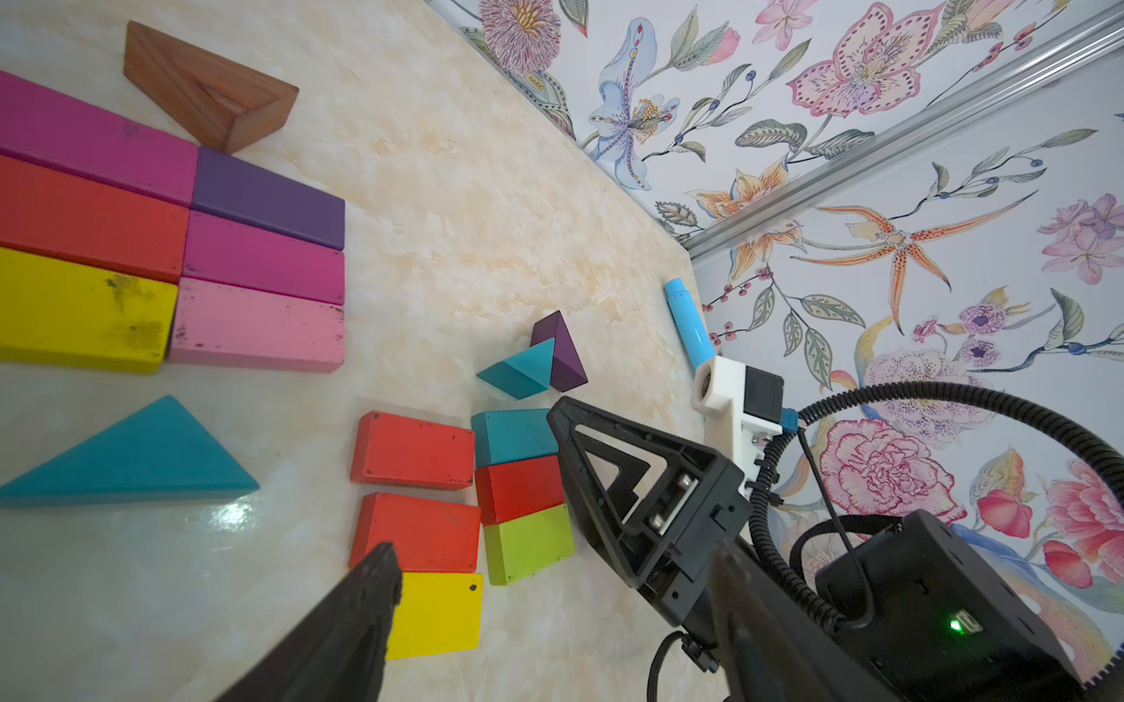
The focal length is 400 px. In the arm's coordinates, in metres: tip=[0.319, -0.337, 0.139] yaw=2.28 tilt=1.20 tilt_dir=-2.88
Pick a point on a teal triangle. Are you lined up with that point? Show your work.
Teal triangle: pixel (521, 374)
Spot straight below the gripper: (334, 576)
Gap right in the picture ≈ 0.075 m
Gap up in the picture ≈ 0.107 m
Picture right, in the arm's axes = (cos(yaw), sin(yaw)) = (cos(2.28), sin(2.28)) = (-0.651, 0.759)
Picture up, in the arm's axes = (-sin(yaw), cos(yaw)) = (-0.759, -0.651)
Move = gap right × picture right + gap up × picture up = 0.075 × (-0.651, 0.759) + 0.107 × (-0.759, -0.651) = (-0.130, -0.013) m
Goal = tip + move = (0.319, -0.337) + (-0.130, -0.013) = (0.189, -0.350) m
Distance to move = √((-0.130)² + (-0.013)²) = 0.131 m
Lined up (within 0.02 m)? 0.131 ≥ 0.02, so no
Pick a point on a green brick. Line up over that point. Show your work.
Green brick: pixel (528, 542)
Spot straight below the gripper: (334, 576)
Gap right in the picture ≈ 0.099 m
Gap up in the picture ≈ 0.018 m
Picture right, in the arm's axes = (cos(yaw), sin(yaw)) = (cos(2.28), sin(2.28)) = (-0.651, 0.759)
Picture up, in the arm's axes = (-sin(yaw), cos(yaw)) = (-0.759, -0.651)
Move = gap right × picture right + gap up × picture up = 0.099 × (-0.651, 0.759) + 0.018 × (-0.759, -0.651) = (-0.078, 0.063) m
Goal = tip + move = (0.319, -0.337) + (-0.078, 0.063) = (0.241, -0.274) m
Distance to move = √((-0.078)² + 0.063²) = 0.100 m
Lined up already (within 0.02 m)? 0.100 ≥ 0.02, so no
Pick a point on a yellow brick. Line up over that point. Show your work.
Yellow brick: pixel (91, 330)
Spot straight below the gripper: (334, 576)
Gap right in the picture ≈ -0.101 m
Gap up in the picture ≈ 0.064 m
Picture right, in the arm's axes = (cos(yaw), sin(yaw)) = (cos(2.28), sin(2.28)) = (-0.651, 0.759)
Picture up, in the arm's axes = (-sin(yaw), cos(yaw)) = (-0.759, -0.651)
Move = gap right × picture right + gap up × picture up = -0.101 × (-0.651, 0.759) + 0.064 × (-0.759, -0.651) = (0.017, -0.118) m
Goal = tip + move = (0.319, -0.337) + (0.017, -0.118) = (0.336, -0.455) m
Distance to move = √(0.017² + (-0.118)²) = 0.119 m
Lined up already (within 0.02 m)? 0.119 ≥ 0.02, so no
